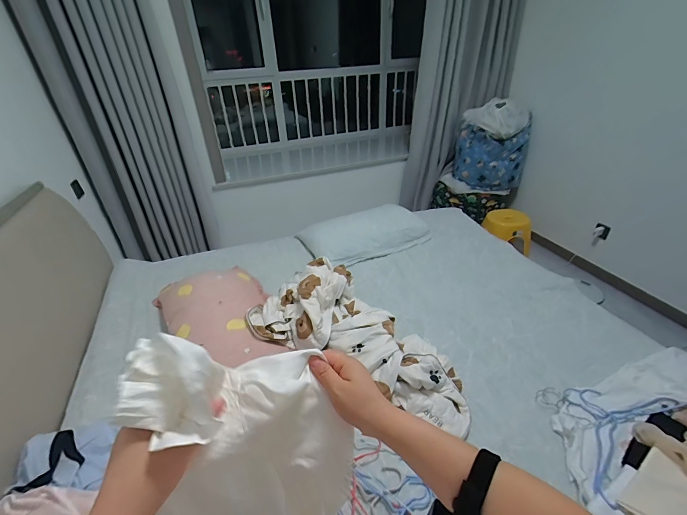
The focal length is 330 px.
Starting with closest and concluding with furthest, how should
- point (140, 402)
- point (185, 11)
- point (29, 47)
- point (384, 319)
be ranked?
point (140, 402) < point (384, 319) < point (29, 47) < point (185, 11)

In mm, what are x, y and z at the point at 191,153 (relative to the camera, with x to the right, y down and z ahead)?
(-1018, -700, 2225)

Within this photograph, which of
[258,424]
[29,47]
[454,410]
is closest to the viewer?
[258,424]

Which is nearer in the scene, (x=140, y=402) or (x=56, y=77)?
(x=140, y=402)

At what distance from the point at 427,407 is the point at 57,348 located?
4.279 feet

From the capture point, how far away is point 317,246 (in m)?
1.701

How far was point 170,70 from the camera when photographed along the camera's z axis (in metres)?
1.866

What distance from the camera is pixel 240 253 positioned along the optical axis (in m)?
1.825

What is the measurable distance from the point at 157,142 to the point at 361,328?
5.975 ft

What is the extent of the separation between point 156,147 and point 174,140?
0.118 m

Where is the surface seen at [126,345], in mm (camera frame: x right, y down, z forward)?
(-749, 304, 1142)

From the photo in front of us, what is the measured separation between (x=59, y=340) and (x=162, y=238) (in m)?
1.231

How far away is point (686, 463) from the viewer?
764 mm

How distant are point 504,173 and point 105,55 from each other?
2.722 metres

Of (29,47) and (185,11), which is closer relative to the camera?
(29,47)

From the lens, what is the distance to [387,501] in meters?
0.792

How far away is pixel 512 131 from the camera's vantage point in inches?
97.04

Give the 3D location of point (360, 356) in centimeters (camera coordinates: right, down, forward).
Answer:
(5.6, 31.5, 105.2)

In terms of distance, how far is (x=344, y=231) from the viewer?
1.664 metres

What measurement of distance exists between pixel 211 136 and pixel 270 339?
1696 mm

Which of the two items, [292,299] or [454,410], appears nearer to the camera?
[454,410]

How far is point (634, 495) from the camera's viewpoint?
733 mm

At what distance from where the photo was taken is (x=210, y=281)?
4.451 feet
